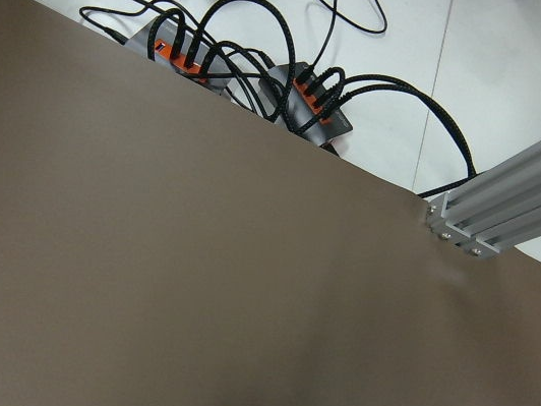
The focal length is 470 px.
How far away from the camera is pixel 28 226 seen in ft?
1.009

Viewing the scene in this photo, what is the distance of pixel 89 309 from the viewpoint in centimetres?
30.1

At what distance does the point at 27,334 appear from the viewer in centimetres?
28.3

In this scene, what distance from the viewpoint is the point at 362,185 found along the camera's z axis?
412mm

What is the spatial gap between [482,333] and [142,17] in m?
0.443

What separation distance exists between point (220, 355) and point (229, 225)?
95mm

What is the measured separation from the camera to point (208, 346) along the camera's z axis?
0.317m

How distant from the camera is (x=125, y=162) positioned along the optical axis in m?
0.348

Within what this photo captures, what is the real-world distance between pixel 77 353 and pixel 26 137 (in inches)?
5.95

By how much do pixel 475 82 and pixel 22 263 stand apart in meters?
0.595

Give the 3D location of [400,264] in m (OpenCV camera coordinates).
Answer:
(0.110, 0.052, 0.397)

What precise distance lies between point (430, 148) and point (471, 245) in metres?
0.194

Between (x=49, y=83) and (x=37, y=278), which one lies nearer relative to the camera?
(x=37, y=278)

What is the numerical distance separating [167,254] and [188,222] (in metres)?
0.029

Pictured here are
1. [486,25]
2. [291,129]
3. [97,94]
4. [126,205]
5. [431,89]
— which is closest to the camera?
[126,205]

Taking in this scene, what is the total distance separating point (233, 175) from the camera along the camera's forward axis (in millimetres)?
374

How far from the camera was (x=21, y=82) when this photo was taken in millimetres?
344

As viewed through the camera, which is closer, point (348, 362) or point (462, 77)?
point (348, 362)

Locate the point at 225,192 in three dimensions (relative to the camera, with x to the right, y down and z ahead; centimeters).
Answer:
(-3.5, -0.8, 36.6)

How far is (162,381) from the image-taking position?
29.8 centimetres

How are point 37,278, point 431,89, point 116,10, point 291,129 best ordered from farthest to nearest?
point 431,89, point 116,10, point 291,129, point 37,278

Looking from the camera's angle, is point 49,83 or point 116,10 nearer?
point 49,83

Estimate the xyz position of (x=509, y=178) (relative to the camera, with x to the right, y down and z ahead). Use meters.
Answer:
(0.174, -0.018, 0.340)
